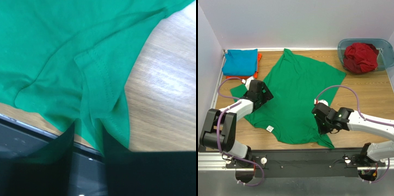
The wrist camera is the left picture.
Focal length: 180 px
Of the point at 135,15 and the point at 162,105, the more remote from the camera is the point at 162,105.
The point at 58,101 sits 192 mm from the camera.
The point at 168,95 lies at roughly 188 mm from the camera.
The point at 165,60 has a depth from the camera of 172 mm.
In this image, the depth of the point at 85,138 is roughly 224 mm.
The estimated depth of the point at 79,65 from the camera is 175 mm.
The point at 85,138 and the point at 165,60 sit about 130 mm from each other.
